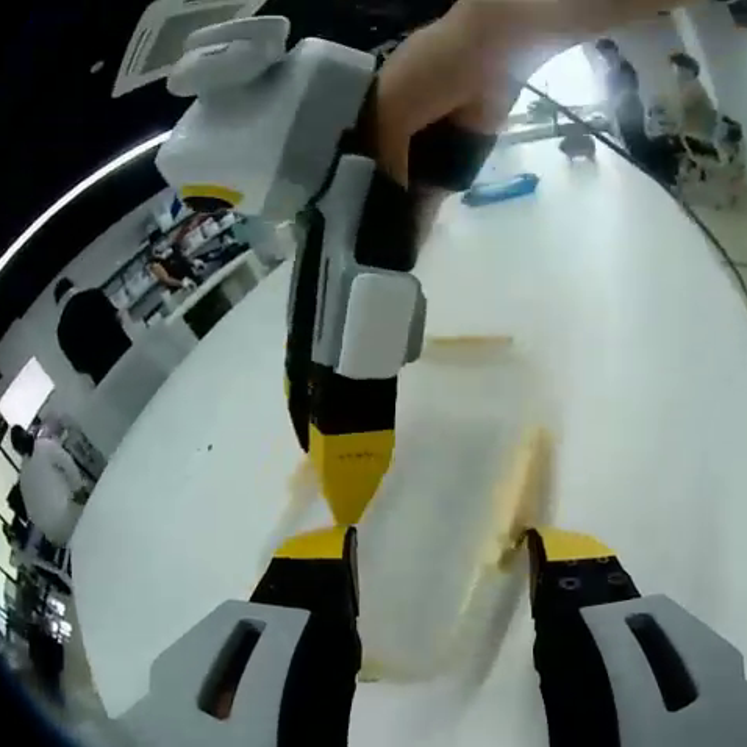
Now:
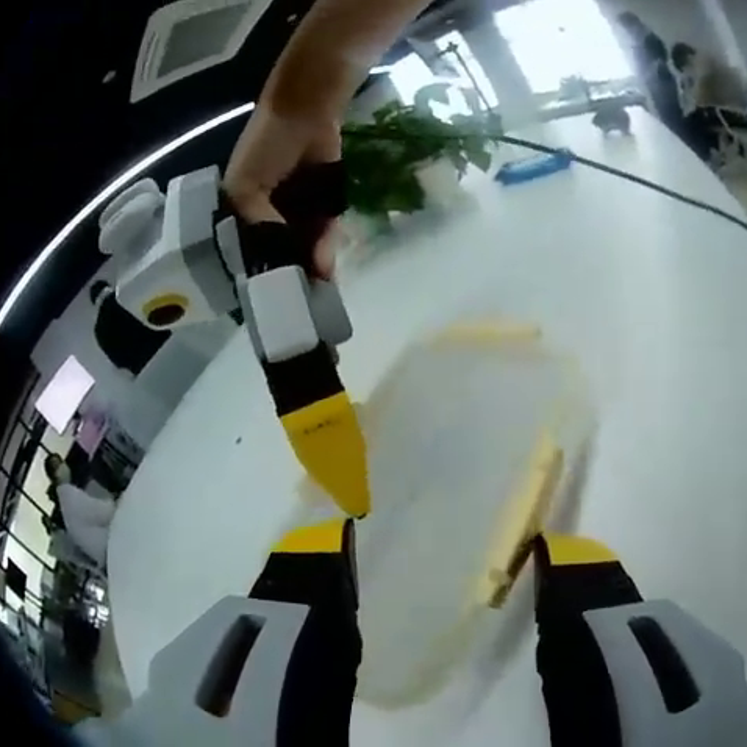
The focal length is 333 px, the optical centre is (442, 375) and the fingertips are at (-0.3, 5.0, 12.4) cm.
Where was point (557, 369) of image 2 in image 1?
[529, 376]
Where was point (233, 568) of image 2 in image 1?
[210, 578]
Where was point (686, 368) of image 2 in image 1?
[646, 373]
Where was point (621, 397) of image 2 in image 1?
[588, 400]
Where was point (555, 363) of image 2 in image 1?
[527, 370]
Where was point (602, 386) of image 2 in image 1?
[570, 391]
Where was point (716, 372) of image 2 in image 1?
[673, 377]
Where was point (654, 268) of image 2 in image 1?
[614, 284]
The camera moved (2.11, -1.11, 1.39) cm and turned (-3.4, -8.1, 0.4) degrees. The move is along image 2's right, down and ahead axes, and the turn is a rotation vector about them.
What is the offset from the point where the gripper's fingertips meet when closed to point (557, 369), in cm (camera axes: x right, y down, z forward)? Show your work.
Match in image 1: (529, 376)
Lens distortion: too large to triangulate
Depth by eye: about 22.4 cm
Right of the camera: about 8.1 cm
Down from the camera: about -0.4 cm
Offset = (right, down, depth) - fingertips = (8.1, -0.4, 22.4) - (-0.3, 5.0, 12.4) = (8.4, -5.4, 10.0) cm
Is that point where the fingertips would close? no
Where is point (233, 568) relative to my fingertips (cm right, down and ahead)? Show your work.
Match in image 1: (210, 578)
Lens distortion: too large to triangulate
Depth by eye: about 22.5 cm
Right of the camera: about -19.4 cm
Down from the camera: about 17.9 cm
Offset = (right, down, depth) - fingertips = (-19.4, 17.9, 22.5) - (-0.3, 5.0, 12.4) = (-19.1, 12.9, 10.1) cm
Is that point where the fingertips would close? no
